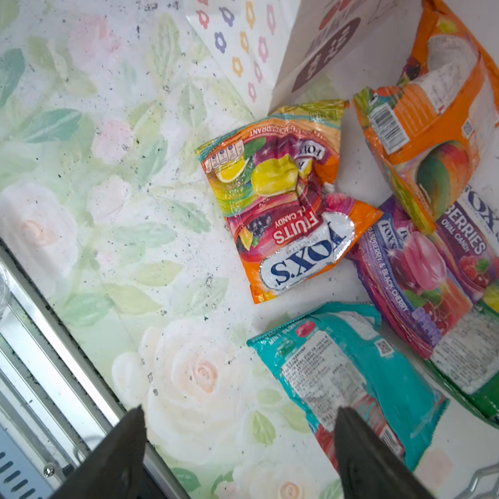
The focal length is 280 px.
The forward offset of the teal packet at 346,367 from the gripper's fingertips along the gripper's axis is 98 mm.
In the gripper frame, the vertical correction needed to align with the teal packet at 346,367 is 77 mm down.
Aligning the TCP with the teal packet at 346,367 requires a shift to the right.
